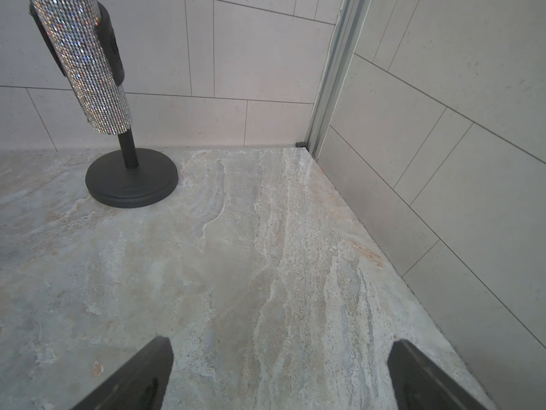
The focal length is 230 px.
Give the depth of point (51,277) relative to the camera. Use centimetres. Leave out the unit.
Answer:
23.4
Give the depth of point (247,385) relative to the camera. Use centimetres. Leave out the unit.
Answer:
19.6
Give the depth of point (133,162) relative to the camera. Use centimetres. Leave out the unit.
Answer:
32.7
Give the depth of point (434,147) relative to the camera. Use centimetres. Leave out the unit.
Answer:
29.5
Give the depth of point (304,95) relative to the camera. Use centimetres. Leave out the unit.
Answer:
46.0
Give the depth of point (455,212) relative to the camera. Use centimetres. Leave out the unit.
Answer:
27.7
